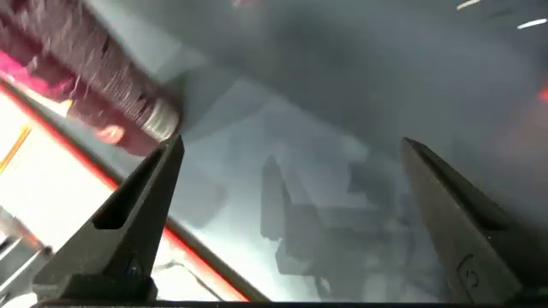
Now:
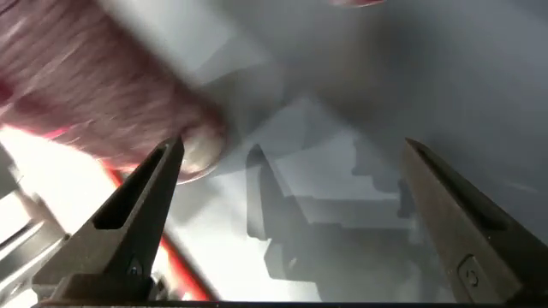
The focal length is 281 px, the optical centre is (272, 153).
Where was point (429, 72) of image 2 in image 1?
[316, 36]
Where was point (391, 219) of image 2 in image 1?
[301, 139]
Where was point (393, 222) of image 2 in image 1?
[302, 141]
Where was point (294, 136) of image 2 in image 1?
[224, 97]
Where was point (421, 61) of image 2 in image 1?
[310, 30]
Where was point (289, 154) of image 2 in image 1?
[222, 110]
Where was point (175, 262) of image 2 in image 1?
hidden
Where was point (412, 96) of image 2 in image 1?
[306, 54]
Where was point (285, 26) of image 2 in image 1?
[209, 24]
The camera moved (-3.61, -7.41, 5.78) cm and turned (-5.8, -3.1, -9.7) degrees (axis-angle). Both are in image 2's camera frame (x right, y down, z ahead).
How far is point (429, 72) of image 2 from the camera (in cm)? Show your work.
Same point in image 1: (316, 36)
Lens distortion: small
With the camera's turn undone = (316, 36) rotated by (5.8, 3.1, 9.7) degrees = (357, 11)
Shift in x = 357 - 429 = -72 px
Pixels from centre = 357 - 272 = 85 px
Depth = (focal length × move right - pixels from centre × move ahead) / shift = (281 × (-3.61) - 85 × 5.78) / (-72) = (-1014.41 - 491.3) / (-72) = -1505.71 / (-72) = 20.9 cm
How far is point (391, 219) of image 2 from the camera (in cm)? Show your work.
Same point in image 1: (301, 139)
Lens distortion: small
With the camera's turn undone = (301, 139) rotated by (5.8, 3.1, 9.7) degrees = (321, 117)
Shift in y = 117 - 219 = -102 px
Pixels from centre = 117 - 153 = -36 px
Depth = (focal length × move down - pixels from centre × move ahead) / shift = (281 × (-7.41) - (-36) × 5.78) / (-102) = (-2082.21 - (-208.08)) / (-102) = -1874.13 / (-102) = 18.4 cm
